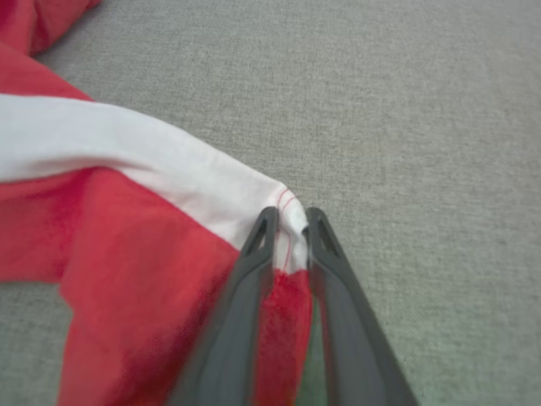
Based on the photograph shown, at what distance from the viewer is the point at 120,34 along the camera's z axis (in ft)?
0.501

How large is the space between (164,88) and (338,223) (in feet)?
0.329

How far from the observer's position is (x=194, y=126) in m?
0.120

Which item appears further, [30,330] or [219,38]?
[219,38]

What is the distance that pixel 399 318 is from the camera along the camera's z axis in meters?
0.085

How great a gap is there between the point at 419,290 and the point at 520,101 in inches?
4.58

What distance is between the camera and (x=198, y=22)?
15.6 centimetres

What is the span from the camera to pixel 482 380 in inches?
3.05

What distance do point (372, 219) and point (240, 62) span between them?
10.0cm

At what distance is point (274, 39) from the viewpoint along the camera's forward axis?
148mm

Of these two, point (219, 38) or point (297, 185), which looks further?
point (219, 38)

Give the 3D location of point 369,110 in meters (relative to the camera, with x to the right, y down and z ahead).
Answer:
(0.045, -0.042, 0.123)

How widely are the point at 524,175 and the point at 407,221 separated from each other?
6.0cm

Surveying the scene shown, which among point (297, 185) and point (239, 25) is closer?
point (297, 185)

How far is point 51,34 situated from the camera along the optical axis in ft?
0.458

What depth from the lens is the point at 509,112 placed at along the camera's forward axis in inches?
4.79

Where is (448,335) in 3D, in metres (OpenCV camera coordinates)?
(0.056, 0.042, 0.083)

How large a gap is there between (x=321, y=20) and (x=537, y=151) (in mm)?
131

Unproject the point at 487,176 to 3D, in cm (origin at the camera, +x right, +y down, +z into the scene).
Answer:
(8.9, -1.1, 10.6)

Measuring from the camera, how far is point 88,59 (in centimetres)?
14.3

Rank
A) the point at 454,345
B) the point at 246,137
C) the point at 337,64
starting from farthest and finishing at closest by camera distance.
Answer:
the point at 337,64 > the point at 246,137 > the point at 454,345

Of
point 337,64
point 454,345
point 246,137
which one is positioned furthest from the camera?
point 337,64

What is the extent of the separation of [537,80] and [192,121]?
181 mm
